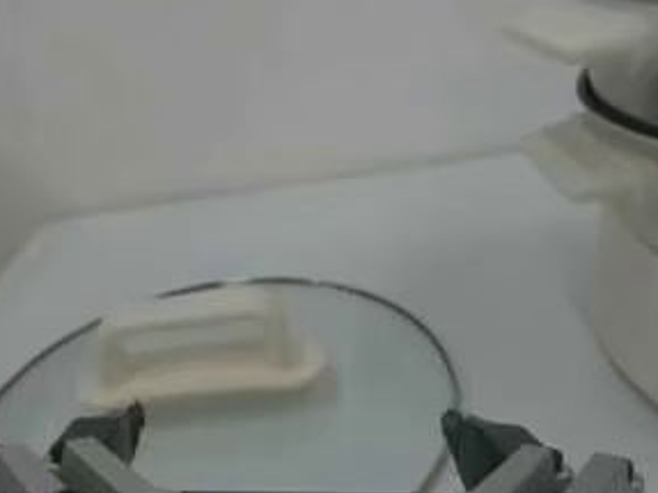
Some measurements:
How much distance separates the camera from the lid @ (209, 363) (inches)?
about 16.6 inches

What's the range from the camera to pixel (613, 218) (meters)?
about 0.380 meters

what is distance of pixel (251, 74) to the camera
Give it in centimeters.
about 68.0 centimeters

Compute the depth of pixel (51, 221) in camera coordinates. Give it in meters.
about 0.742 meters

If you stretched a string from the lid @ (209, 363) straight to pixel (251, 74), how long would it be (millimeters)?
about 340 millimeters

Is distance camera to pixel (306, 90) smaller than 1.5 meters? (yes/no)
yes

